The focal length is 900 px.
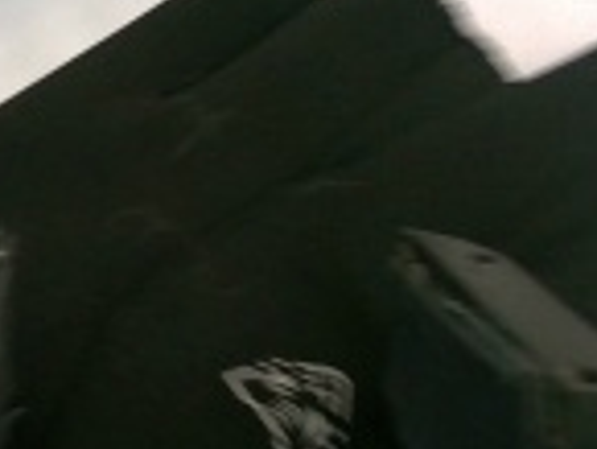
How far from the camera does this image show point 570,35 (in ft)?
0.562

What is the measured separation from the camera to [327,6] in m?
0.165

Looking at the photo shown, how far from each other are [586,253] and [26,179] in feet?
0.271

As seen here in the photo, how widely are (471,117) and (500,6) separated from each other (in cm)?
3.3

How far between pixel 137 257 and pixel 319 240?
0.085ft

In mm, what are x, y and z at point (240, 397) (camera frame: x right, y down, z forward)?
(-8, 22, 113)

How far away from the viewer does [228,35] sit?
0.162 m

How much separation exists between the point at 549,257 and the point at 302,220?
1.36 inches

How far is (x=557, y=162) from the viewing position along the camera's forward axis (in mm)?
146

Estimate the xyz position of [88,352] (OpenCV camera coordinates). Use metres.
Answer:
(-0.028, 0.017, 0.115)

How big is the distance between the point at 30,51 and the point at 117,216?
0.045 metres

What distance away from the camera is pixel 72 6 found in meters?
0.162

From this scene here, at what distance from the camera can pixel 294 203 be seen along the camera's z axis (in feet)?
0.446

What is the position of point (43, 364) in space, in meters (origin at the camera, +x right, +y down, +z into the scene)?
(-0.033, 0.018, 0.113)

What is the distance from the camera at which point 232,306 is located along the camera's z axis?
0.122 metres

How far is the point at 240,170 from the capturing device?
140mm

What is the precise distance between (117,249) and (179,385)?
0.97 inches

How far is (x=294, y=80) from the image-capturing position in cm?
15.3
